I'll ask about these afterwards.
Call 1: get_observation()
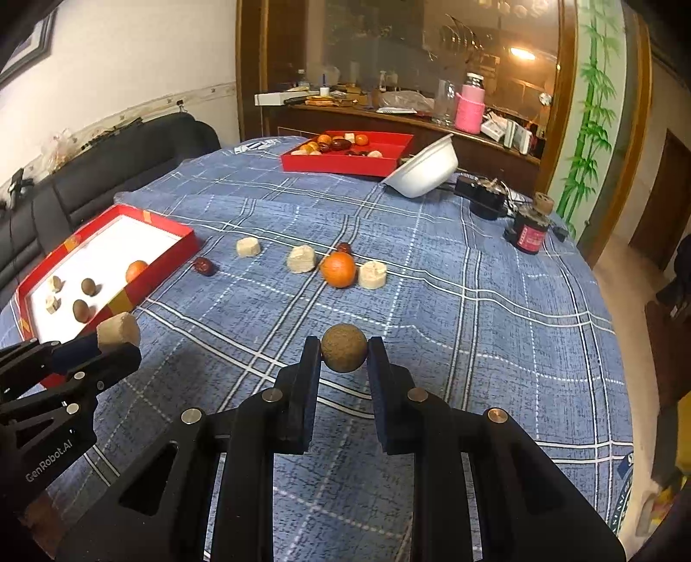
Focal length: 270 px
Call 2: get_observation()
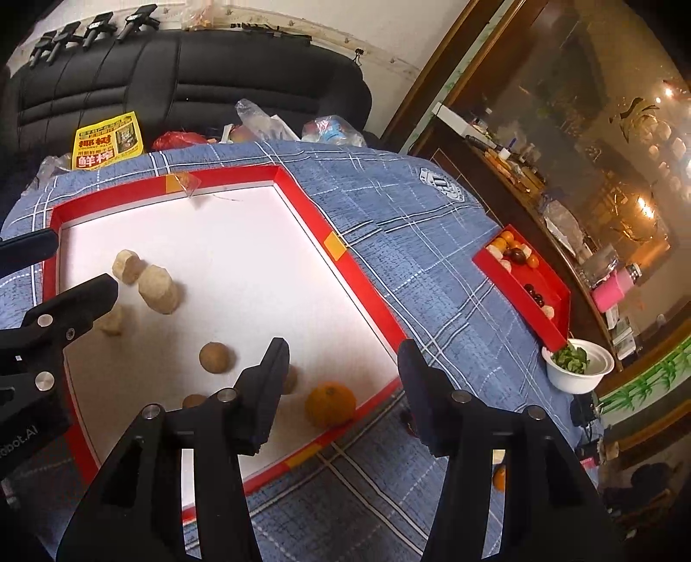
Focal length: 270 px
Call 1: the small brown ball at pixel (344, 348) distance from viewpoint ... 4.2 inches
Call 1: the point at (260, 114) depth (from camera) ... 50.1 inches
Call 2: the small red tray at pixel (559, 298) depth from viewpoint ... 18.7 inches
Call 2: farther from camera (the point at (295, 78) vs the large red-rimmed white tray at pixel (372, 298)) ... the point at (295, 78)
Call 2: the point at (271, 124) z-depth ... 29.2 inches
